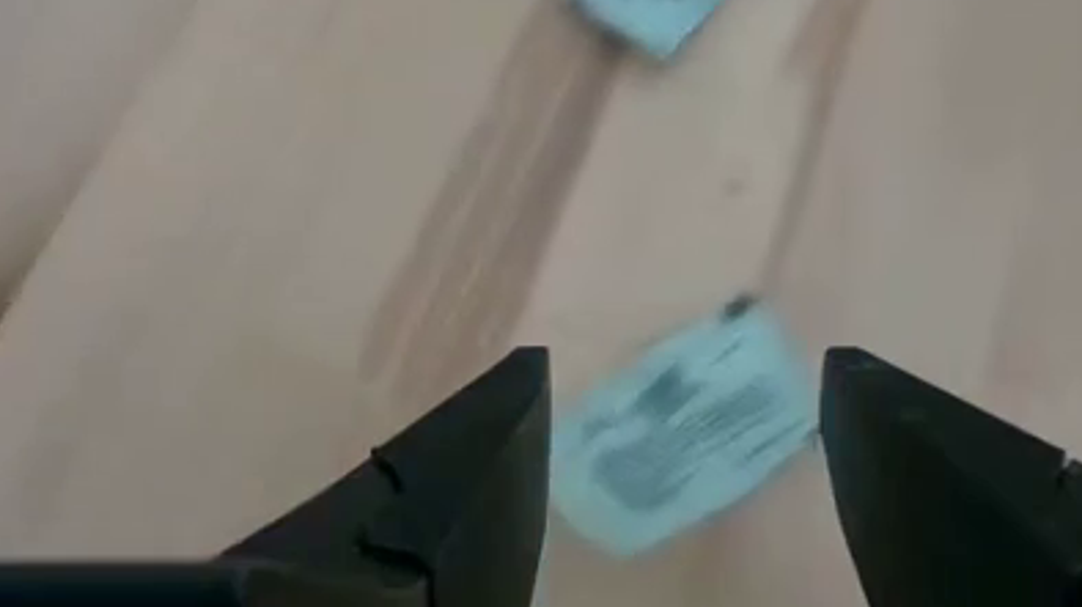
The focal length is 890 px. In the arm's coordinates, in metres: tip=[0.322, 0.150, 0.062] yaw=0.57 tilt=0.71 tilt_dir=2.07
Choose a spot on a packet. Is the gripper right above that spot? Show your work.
Packet: pixel (671, 438)
Where the gripper would land: (633, 442)
Error right in the image ≈ 0.008 m
Error up in the image ≈ 0.001 m
Image right, in the arm's axes = (cos(yaw), sin(yaw)) = (cos(0.57), sin(0.57)) = (0.842, 0.540)
Image up, in the arm's axes = (-sin(yaw), cos(yaw)) = (-0.540, 0.842)
Move = error right · image right + error up · image up = 0.008 · (0.842, 0.540) + 0.001 · (-0.540, 0.842) = (0.006, 0.005) m
New position = tip + move = (0.322, 0.150) + (0.006, 0.005) = (0.328, 0.155) m
Length of the move = √(0.006² + 0.005²) = 0.008 m
Lined up (within 0.02 m)? 0.008 < 0.02, so yes
